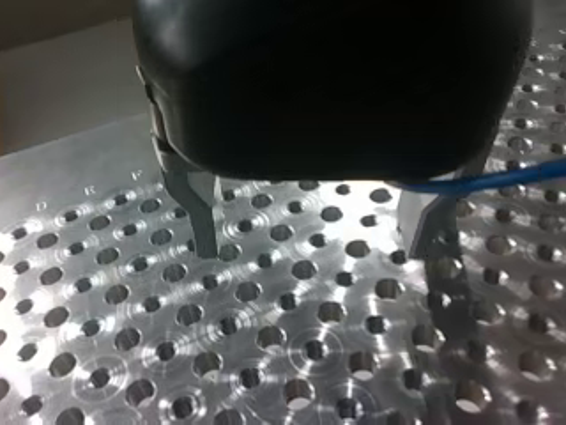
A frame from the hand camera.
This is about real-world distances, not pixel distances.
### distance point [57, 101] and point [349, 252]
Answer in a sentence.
The distance separating point [57, 101] and point [349, 252] is roughly 173.7 cm.

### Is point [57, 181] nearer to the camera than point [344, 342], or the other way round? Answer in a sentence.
The nearer to the camera, of point [344, 342] and point [57, 181], is point [344, 342].

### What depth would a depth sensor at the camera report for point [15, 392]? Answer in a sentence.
The z-distance from the camera to point [15, 392] is 15.6 cm.

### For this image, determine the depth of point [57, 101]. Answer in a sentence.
The distance from the camera to point [57, 101] is 171.0 cm.

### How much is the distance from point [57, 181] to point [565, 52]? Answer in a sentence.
The Euclidean distance from point [57, 181] to point [565, 52] measures 23.9 cm.

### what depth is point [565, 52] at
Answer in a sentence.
The distance from the camera to point [565, 52] comes out to 25.7 cm.

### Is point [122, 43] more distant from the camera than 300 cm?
no

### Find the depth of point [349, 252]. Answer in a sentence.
The distance from the camera to point [349, 252] is 18.1 cm.

